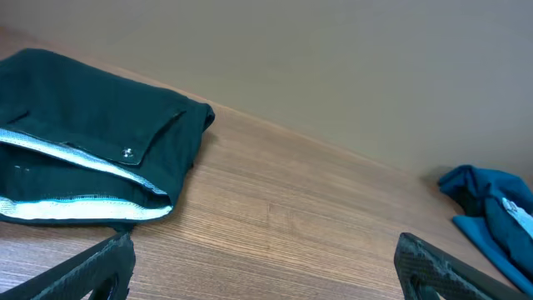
[request] If the end effector travels 25 cm straight along where it's pointed, does it stop short of the metal button seen at (127, 152)?
[reply] no
[request] Is the metal button seen at (127, 152) sitting left or right of the fingertips? Tell me briefly.
[reply] Left, no doubt.
